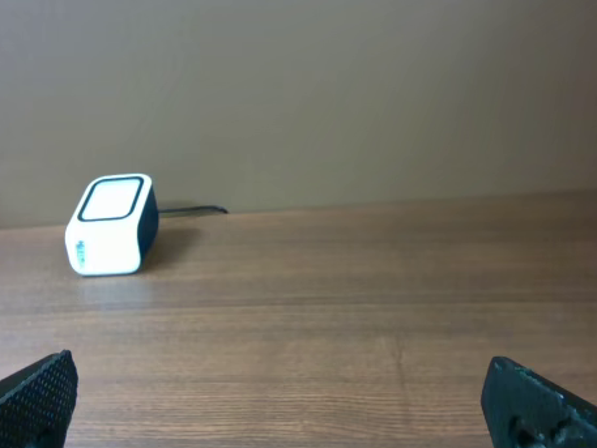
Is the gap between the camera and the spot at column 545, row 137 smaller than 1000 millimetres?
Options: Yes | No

Yes

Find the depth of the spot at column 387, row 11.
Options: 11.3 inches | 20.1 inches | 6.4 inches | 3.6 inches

20.1 inches

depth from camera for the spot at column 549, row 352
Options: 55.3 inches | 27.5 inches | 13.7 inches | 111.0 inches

13.7 inches

